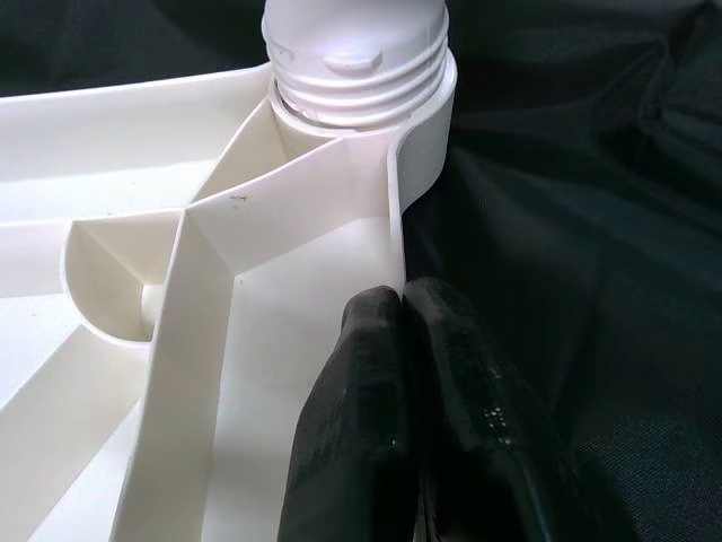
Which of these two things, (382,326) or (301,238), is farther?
(301,238)

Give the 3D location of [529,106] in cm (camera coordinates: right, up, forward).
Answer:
(6.8, 6.8, 18.9)

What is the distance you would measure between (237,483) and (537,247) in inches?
4.53

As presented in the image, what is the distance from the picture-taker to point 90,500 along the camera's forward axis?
130 millimetres

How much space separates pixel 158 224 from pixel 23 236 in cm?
4.9

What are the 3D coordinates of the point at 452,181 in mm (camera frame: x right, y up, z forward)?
(33, 34, 173)

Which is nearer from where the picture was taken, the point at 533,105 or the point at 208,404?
the point at 208,404

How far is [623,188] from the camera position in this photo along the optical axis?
6.31 inches

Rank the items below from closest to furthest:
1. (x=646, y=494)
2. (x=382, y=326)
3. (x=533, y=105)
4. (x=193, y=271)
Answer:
(x=382, y=326), (x=646, y=494), (x=193, y=271), (x=533, y=105)

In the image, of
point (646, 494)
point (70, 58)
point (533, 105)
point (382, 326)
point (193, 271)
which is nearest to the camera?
point (382, 326)

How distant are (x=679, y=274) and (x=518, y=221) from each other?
0.050 meters

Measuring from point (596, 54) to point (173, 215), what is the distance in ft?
0.612

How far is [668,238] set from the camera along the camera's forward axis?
0.479 ft

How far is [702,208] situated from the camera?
15.0 centimetres

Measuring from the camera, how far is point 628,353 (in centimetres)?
12.5

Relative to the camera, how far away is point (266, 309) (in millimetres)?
156

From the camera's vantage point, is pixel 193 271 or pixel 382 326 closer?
pixel 382 326

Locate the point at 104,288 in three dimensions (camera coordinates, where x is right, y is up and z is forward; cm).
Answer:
(-8.7, -0.6, 15.4)

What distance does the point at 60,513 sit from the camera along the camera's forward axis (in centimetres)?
12.8

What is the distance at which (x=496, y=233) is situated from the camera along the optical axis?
0.157m

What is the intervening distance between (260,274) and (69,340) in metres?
0.061

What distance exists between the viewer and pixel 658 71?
18.9 centimetres

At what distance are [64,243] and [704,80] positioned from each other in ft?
0.800
